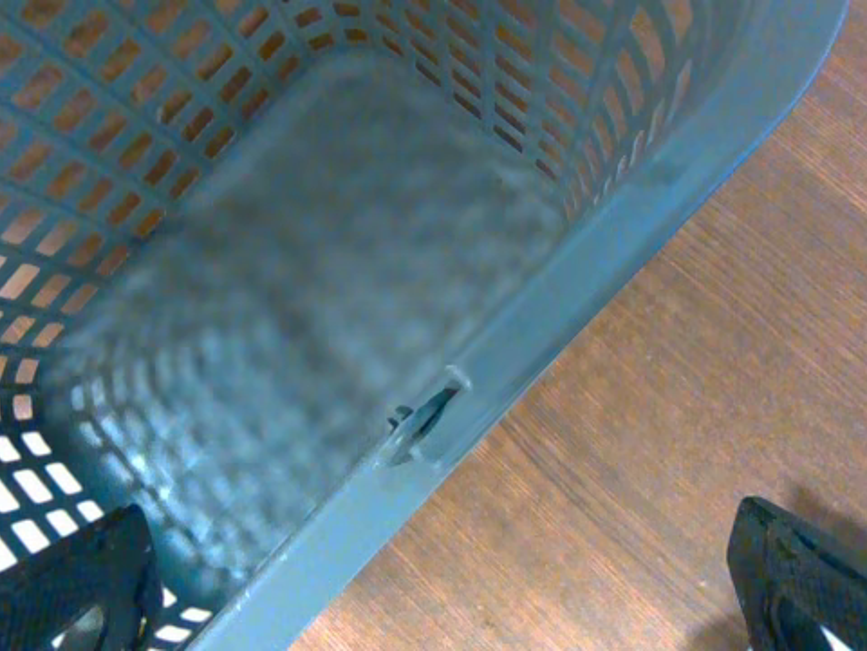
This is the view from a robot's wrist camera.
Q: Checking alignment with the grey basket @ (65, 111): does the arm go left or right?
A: Left.
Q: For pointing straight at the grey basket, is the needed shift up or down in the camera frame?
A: Up.
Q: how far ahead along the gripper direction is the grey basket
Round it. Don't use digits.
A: Ten inches.
